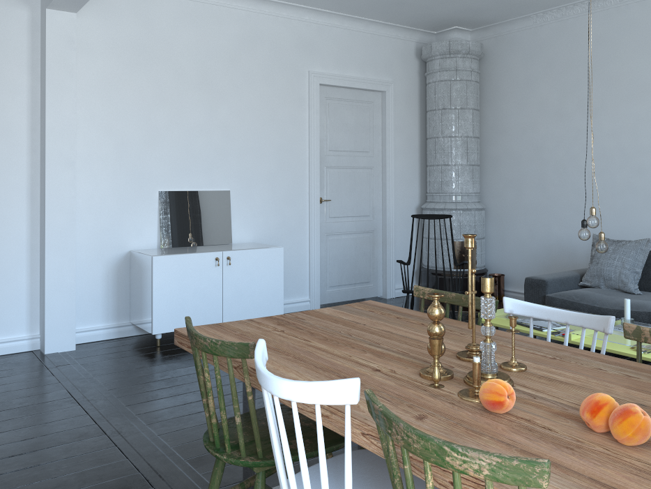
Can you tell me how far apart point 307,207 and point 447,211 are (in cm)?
160

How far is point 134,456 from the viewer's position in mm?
3046

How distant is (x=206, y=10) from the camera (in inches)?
217

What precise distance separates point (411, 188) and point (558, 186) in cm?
164

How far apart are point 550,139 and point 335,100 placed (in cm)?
231

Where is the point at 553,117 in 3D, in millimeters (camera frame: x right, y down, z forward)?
(2392, -1325, 6312)

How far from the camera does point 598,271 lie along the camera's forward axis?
5300mm

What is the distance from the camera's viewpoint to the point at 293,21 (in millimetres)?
6064

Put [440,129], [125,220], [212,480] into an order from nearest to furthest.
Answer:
[212,480], [125,220], [440,129]

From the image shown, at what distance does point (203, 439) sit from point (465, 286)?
5.09m

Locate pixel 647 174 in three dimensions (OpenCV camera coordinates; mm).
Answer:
(2957, -640, 5589)

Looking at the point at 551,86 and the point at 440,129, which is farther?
the point at 440,129

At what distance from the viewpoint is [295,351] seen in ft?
7.09

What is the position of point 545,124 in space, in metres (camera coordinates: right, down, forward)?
(2.33, -1.27, 6.40)

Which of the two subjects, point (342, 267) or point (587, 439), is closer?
point (587, 439)

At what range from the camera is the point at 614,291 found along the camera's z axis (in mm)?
5202

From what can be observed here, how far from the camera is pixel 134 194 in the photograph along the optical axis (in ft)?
17.4

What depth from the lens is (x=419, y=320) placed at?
2.63 meters

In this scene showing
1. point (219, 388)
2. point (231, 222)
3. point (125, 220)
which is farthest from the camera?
point (231, 222)

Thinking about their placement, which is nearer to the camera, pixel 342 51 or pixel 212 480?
pixel 212 480

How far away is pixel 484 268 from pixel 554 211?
105 centimetres

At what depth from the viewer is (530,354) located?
212 cm

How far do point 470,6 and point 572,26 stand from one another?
106 centimetres
